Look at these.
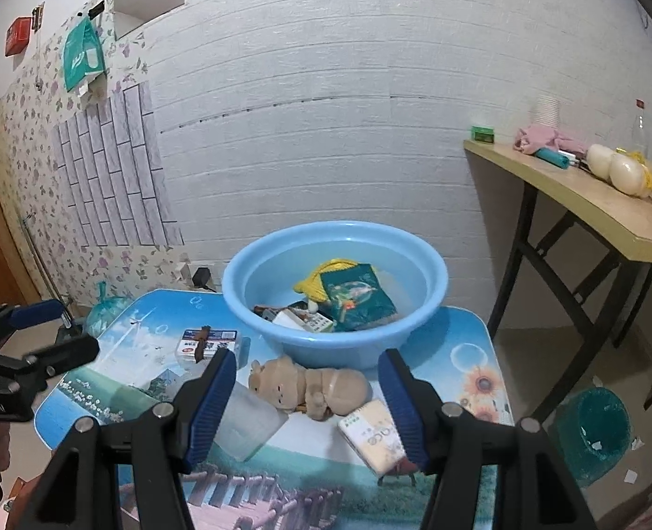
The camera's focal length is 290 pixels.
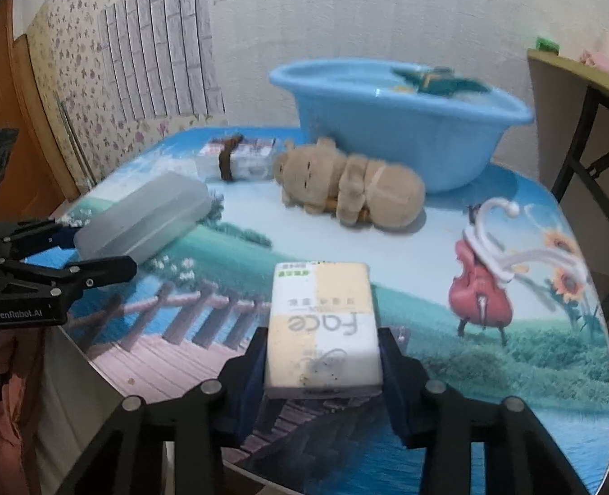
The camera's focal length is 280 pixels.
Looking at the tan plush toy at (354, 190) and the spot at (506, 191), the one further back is the spot at (506, 191).
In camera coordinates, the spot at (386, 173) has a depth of 170mm.
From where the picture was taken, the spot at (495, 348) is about 118mm away.
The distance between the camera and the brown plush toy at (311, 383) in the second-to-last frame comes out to 240mm.
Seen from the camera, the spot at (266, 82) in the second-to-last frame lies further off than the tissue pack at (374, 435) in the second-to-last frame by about 423mm.
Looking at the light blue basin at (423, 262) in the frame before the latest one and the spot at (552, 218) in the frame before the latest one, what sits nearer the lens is the light blue basin at (423, 262) in the frame before the latest one.
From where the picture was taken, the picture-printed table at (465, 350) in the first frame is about 313mm away.
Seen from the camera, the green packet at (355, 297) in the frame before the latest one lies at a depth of 244mm.
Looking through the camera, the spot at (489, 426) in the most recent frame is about 54mm away.
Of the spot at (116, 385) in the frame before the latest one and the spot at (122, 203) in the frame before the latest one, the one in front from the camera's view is the spot at (116, 385) in the frame before the latest one.
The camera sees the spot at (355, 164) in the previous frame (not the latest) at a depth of 730mm.
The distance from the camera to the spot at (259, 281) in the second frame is 166mm.
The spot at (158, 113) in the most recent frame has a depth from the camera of 922mm.
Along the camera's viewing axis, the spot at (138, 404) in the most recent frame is 62mm out.
